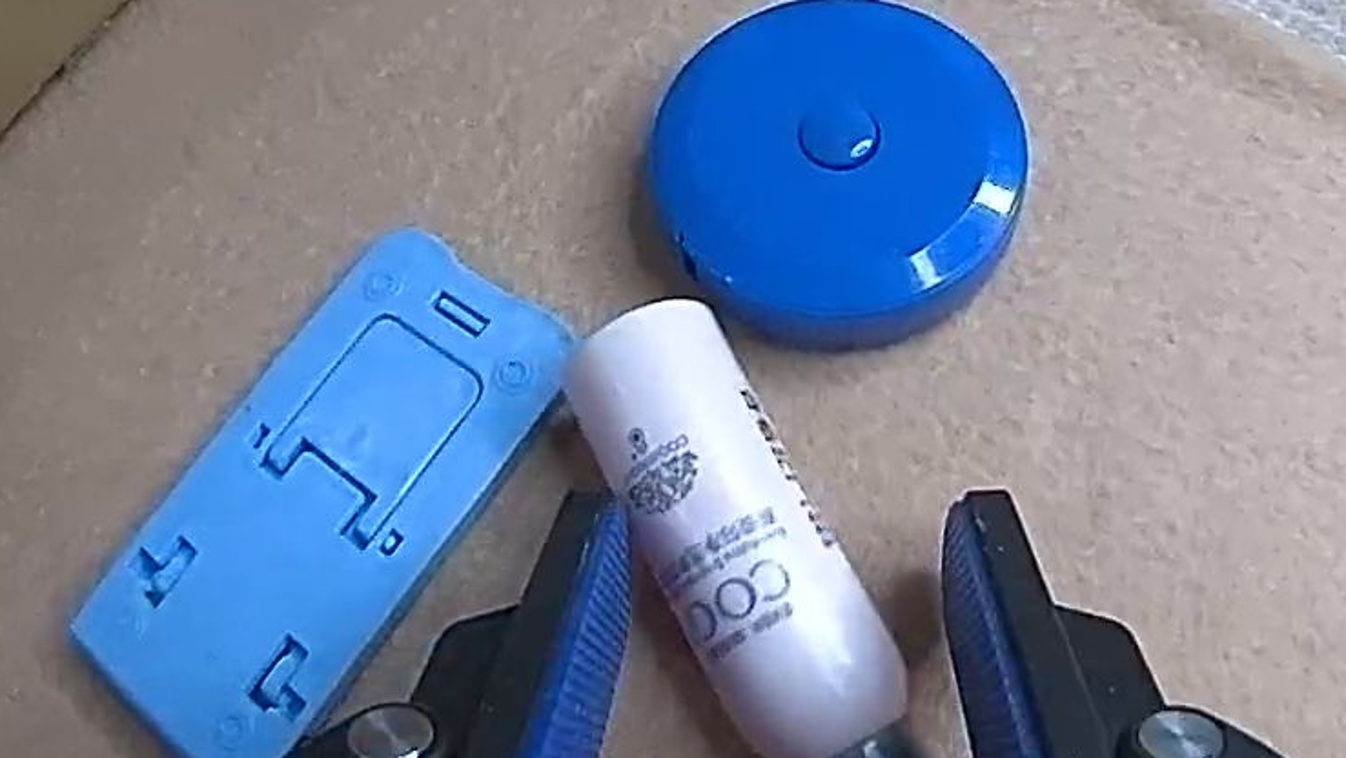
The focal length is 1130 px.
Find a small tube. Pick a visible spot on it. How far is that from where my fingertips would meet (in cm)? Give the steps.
Where the fingertips would meet: at (792, 547), depth ≈ 12.9 cm
Small tube: at (753, 576), depth ≈ 11.5 cm
Forward = object depth − fingertip depth = 11.5 − 12.9 = -1.4 cm
Right of the fingertips ≈ -0.4 cm
Down from the fingertips ≈ -0.1 cm
Straight-line distance = √(forward² + right² + down²) = √((-1.4)² + (-0.4)² + (-0.1)²) = 1.5 cm
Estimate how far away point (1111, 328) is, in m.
0.146
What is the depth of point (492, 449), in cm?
13.4
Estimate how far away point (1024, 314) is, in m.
0.147
